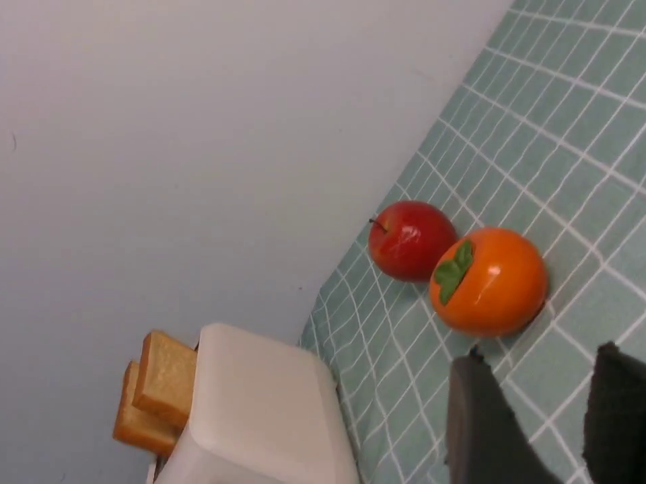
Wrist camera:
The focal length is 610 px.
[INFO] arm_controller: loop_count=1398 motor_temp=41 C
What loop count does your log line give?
1398
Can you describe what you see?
A red apple and an orange persimmon-like fruit sit on a green surface with a white grid, near a white toaster with two slices of bread, against a pale wall, with dark gripper fingers at the bottom edge.
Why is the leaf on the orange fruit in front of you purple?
The leaf on the orange fruit is green, not purple.
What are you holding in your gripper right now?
Nothing, it's empty.
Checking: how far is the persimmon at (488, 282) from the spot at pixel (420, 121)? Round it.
approximately 42cm
